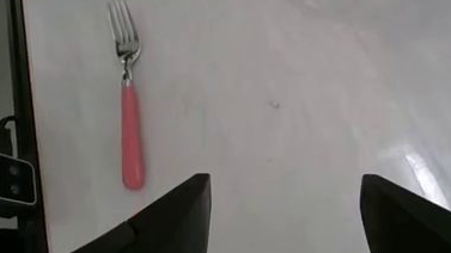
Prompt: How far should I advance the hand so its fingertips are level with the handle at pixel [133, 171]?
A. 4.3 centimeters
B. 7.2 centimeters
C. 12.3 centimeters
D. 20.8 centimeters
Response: D. 20.8 centimeters

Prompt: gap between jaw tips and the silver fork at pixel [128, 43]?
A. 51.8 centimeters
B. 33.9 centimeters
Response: B. 33.9 centimeters

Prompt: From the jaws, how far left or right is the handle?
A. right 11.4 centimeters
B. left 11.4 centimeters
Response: B. left 11.4 centimeters

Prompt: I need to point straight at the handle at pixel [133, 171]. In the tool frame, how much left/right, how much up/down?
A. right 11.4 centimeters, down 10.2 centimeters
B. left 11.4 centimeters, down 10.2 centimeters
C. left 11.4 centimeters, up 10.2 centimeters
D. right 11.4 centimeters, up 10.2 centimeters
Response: B. left 11.4 centimeters, down 10.2 centimeters

